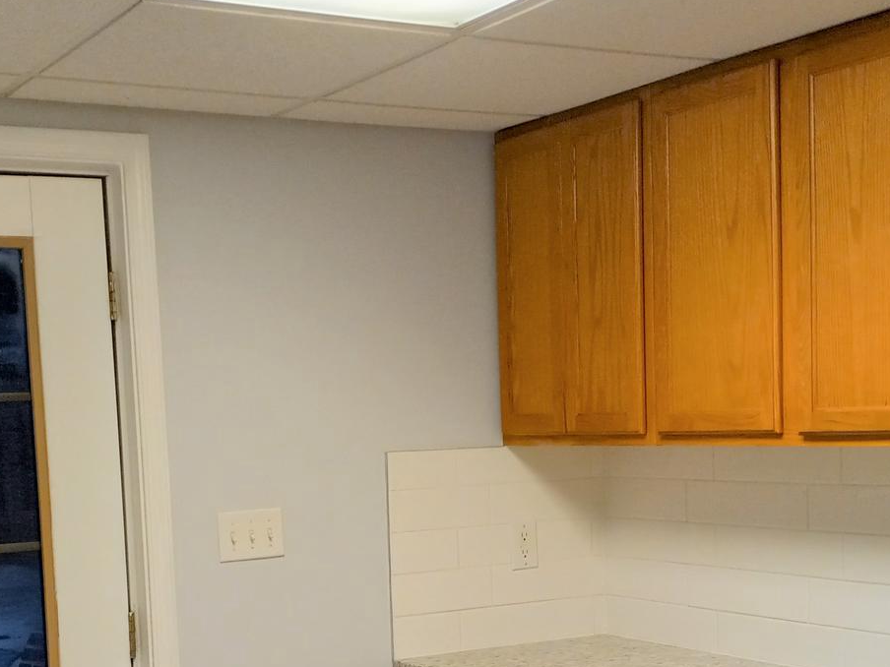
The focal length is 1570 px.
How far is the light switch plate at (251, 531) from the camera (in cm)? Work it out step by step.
Endpoints: (218, 534), (283, 534)
True size ≈ 14.8 cm
Size in the image = 283 − 218 = 65 px
Distance from the camera = focal length × true size ÷ size in the image = 1570 × 14.8 ÷ 65 = 357.5 cm
